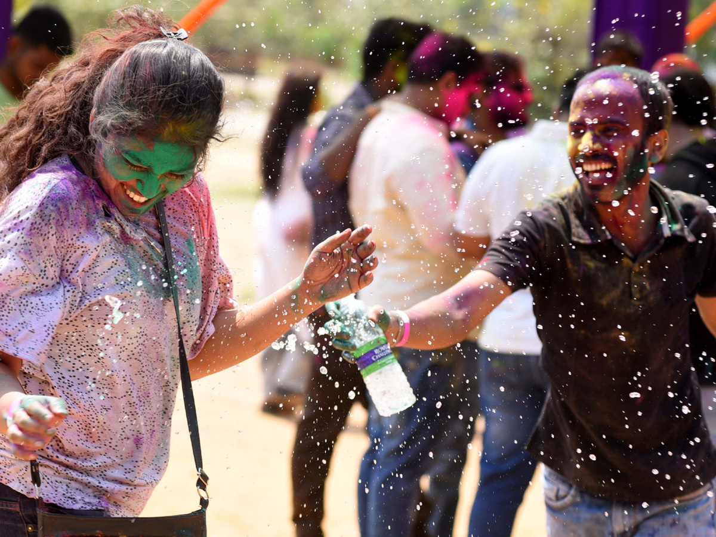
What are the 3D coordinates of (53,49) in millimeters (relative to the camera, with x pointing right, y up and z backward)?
(-1817, 1308, -9734)

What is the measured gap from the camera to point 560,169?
6664mm

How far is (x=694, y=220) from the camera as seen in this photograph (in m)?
4.52

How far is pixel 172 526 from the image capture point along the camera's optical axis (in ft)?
12.1

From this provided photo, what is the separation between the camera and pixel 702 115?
746cm

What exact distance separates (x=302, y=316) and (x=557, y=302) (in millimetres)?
766

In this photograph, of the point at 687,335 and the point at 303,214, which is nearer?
the point at 687,335

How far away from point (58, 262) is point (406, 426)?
3477 mm

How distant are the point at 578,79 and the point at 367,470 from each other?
1902mm

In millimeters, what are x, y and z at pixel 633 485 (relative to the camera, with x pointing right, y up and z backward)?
(762, -601, -4508)

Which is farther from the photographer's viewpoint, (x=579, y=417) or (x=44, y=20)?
(x=44, y=20)

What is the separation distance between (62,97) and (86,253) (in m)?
0.41

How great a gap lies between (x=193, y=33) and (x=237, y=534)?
5.19 meters

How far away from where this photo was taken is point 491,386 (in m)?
6.80

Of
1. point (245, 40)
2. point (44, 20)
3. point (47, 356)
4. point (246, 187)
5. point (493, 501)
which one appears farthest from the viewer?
point (245, 40)

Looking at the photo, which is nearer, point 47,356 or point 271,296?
point 47,356

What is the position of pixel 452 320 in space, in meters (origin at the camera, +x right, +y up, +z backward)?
(0.26, -0.14, -4.57)

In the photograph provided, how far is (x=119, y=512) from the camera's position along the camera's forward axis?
3.86 meters

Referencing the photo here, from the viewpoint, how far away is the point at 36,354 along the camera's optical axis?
11.3 ft

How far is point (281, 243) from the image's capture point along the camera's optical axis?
10445 mm

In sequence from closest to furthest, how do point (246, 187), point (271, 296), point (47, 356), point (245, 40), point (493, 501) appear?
1. point (47, 356)
2. point (271, 296)
3. point (493, 501)
4. point (246, 187)
5. point (245, 40)

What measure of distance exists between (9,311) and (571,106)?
2.09 m

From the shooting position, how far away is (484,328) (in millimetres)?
7070
